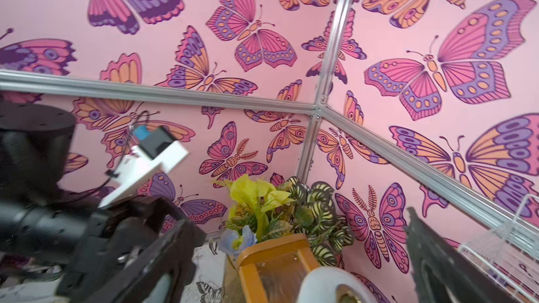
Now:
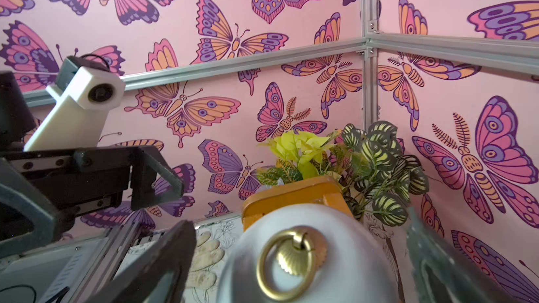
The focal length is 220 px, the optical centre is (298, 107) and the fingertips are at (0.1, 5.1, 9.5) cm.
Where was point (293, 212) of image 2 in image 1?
[332, 273]
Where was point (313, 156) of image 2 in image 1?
[274, 207]
